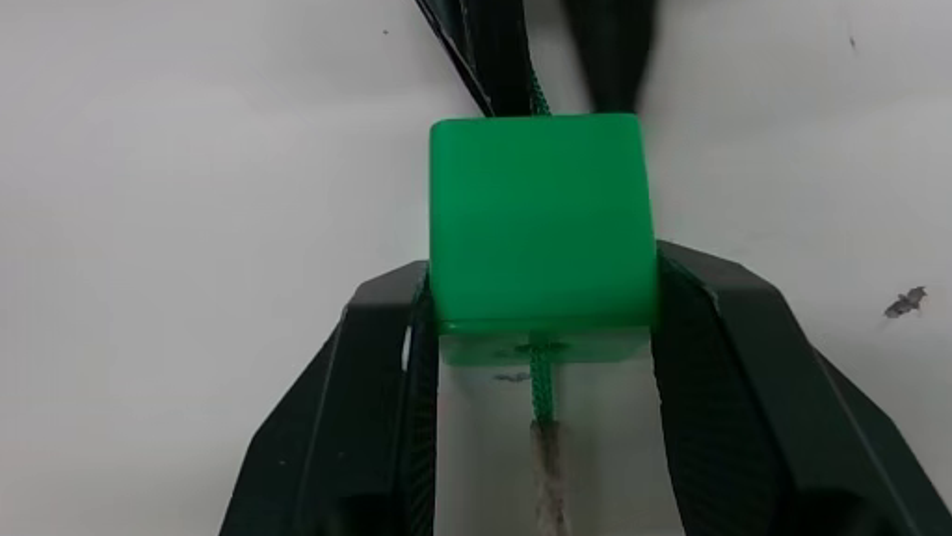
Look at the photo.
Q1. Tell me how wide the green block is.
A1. 2.6 cm

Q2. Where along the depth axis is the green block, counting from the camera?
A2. 8.4 cm

